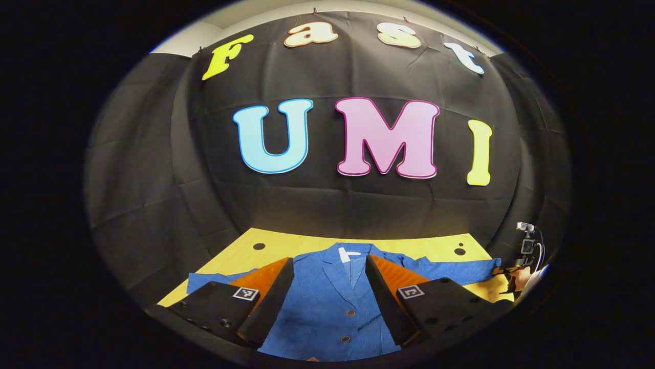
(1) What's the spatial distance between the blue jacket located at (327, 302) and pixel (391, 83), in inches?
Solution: 31.5in
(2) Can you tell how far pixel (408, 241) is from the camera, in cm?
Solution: 63.2cm
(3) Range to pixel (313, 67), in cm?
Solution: 44.4cm
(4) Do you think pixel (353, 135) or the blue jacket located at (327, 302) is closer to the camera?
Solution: The blue jacket located at (327, 302)
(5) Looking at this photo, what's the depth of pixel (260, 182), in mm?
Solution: 662mm
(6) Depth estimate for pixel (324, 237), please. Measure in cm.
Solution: 71.6cm
